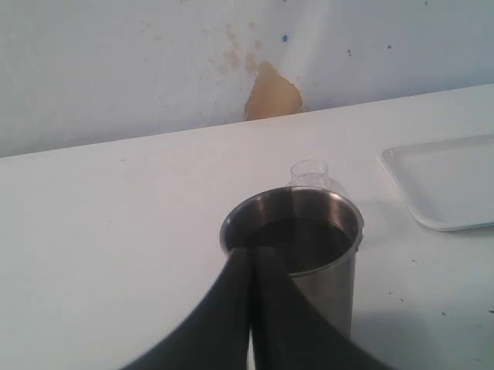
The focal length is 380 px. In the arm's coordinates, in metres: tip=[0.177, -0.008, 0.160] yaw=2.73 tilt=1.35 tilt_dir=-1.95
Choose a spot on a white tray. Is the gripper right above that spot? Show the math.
White tray: pixel (443, 179)
Where the gripper would land: below the image
Offset right in the image ≈ 0.206 m
Offset up in the image ≈ 0.293 m
Image right, in the arm's axes = (cos(yaw), sin(yaw)) = (cos(2.73), sin(2.73)) = (-0.916, 0.400)
Image up, in the arm's axes = (-sin(yaw), cos(yaw)) = (-0.400, -0.916)
Move = offset right × image right + offset up × image up = 0.206 × (-0.916, 0.400) + 0.293 × (-0.400, -0.916) = (-0.306, -0.186) m
Target = tip + move = (0.177, -0.008) + (-0.306, -0.186) = (-0.129, -0.194) m
Distance to move = √((-0.306)² + (-0.186)²) = 0.358 m
Lined up (within 0.02 m)? 0.358 ≥ 0.02, so no
